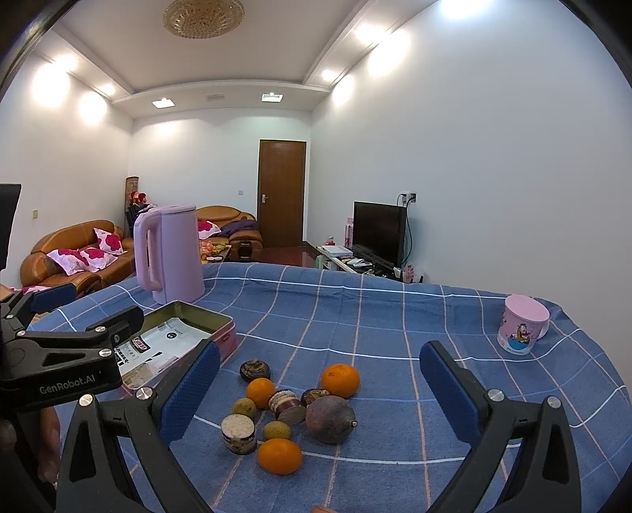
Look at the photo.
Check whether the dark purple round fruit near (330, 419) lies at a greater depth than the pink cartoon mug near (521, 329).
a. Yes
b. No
b.
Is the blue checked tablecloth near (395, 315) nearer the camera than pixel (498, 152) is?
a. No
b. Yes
b.
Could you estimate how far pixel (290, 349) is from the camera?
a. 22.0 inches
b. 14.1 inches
b.
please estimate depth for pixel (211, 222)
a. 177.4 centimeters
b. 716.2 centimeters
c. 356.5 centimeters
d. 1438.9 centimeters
c.
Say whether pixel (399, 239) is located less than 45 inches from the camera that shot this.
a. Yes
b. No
b.
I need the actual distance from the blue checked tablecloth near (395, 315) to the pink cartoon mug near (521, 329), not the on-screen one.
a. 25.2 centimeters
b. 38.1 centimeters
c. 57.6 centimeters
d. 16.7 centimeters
a.
